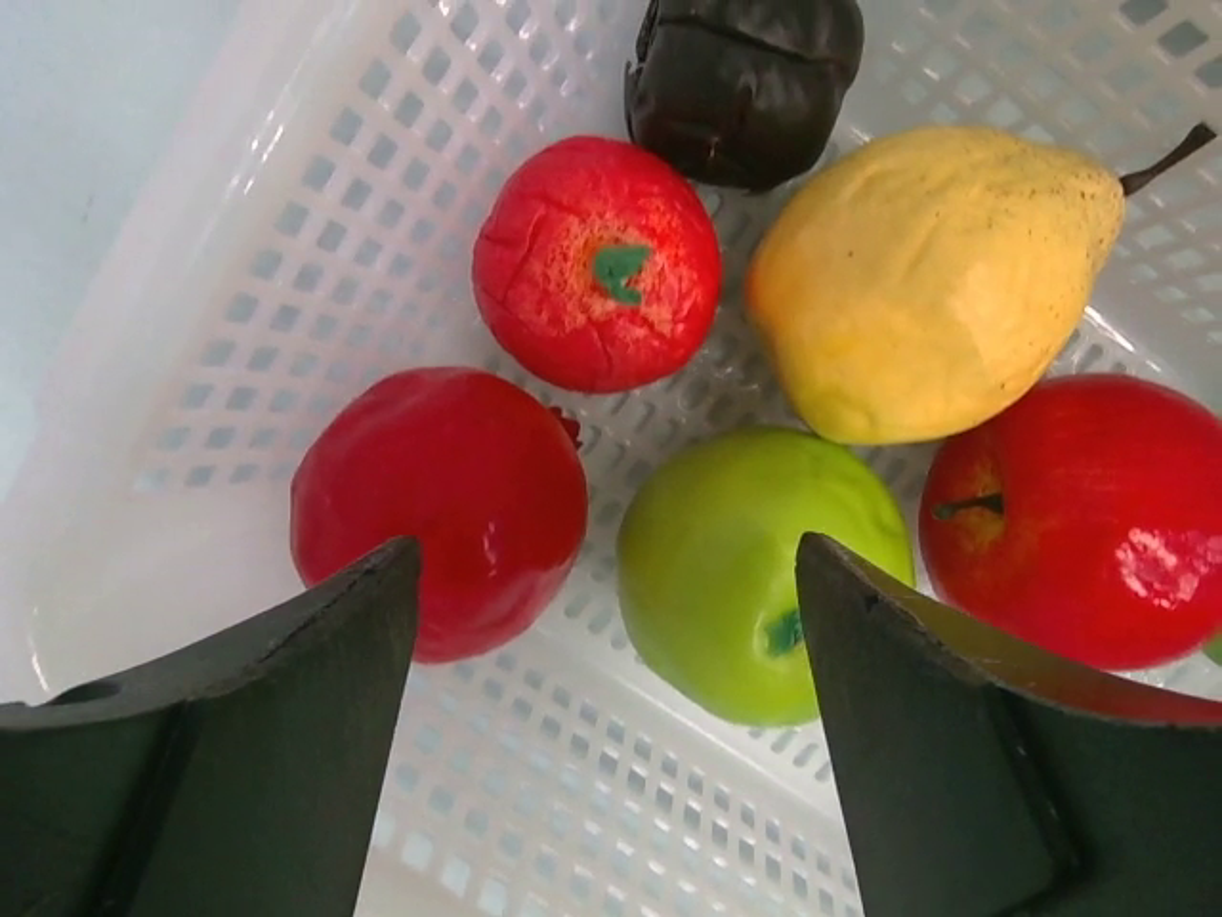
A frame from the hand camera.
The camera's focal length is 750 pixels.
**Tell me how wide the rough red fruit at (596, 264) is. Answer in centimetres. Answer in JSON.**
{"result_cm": 6}

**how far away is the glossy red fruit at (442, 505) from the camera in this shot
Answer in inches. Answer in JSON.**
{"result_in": 7}

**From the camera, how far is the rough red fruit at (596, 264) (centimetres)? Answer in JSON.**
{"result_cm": 17}

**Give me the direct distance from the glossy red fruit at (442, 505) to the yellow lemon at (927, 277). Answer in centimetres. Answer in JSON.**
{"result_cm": 12}

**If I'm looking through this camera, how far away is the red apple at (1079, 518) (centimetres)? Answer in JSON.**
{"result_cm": 17}

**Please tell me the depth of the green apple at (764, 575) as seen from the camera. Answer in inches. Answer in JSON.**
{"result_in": 7}

